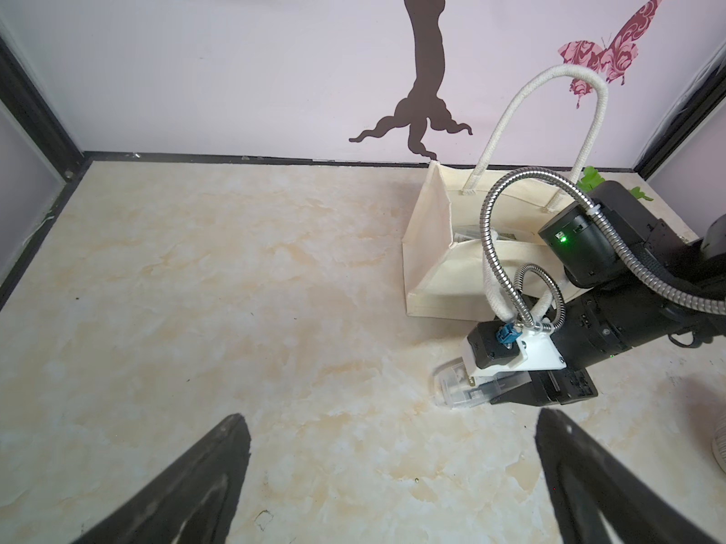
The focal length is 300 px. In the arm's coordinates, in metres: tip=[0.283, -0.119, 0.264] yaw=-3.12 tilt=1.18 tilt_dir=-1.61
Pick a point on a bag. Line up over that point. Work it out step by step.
Bag: at (444, 291)
Where the gripper would land: (350, 502)
Gap right in the image ≈ 0.097 m
Gap up in the image ≈ 0.192 m
Image right, in the arm's axes = (cos(yaw), sin(yaw)) = (cos(-3.12), sin(-3.12)) = (-1.000, -0.022)
Image up, in the arm's axes = (-sin(yaw), cos(yaw)) = (0.022, -1.000)
Move = gap right × image right + gap up × image up = 0.097 × (-1.000, -0.022) + 0.192 × (0.022, -1.000) = (-0.093, -0.194) m
New position = tip + move = (0.283, -0.119) + (-0.093, -0.194) = (0.190, -0.313) m
Length of the move = √((-0.093)² + (-0.194)²) = 0.215 m
Lined up before moving (within 0.02 m)? 0.215 ≥ 0.02, so no
